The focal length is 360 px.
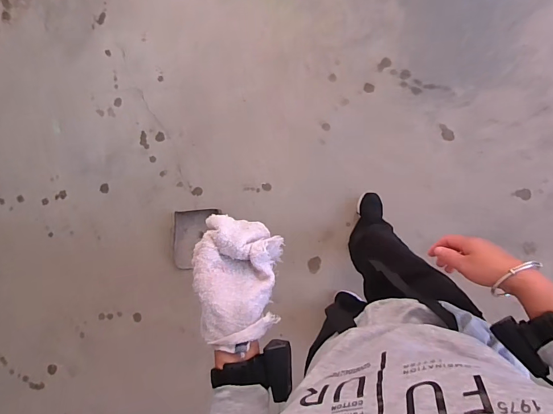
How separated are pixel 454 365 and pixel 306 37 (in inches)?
57.84

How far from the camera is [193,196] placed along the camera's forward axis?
5.038 feet

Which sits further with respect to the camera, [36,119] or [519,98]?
[36,119]

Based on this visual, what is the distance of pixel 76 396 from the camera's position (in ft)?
5.222

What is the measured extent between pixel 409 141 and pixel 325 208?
422 mm

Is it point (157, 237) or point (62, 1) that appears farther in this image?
point (62, 1)

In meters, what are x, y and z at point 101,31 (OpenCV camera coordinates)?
(-0.811, -0.815, 1.649)

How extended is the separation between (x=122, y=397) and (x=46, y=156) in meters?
1.154

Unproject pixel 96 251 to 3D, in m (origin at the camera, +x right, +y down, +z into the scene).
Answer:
(-0.789, 0.194, 1.559)

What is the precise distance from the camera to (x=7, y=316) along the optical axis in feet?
5.037

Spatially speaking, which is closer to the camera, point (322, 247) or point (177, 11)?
point (322, 247)

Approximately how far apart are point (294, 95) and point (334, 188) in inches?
17.01

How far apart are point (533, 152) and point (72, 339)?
2016 mm

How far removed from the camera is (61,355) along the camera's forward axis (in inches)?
61.23

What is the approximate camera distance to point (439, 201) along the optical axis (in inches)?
54.98

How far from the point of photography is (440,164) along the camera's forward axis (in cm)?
140.2

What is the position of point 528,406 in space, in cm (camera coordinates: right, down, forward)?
(16.7, 13.3, 23.6)

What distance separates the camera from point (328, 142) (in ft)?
4.814

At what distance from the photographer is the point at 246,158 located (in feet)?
4.980

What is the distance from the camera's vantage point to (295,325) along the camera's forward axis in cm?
143.1

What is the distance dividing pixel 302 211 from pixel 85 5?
1412 millimetres
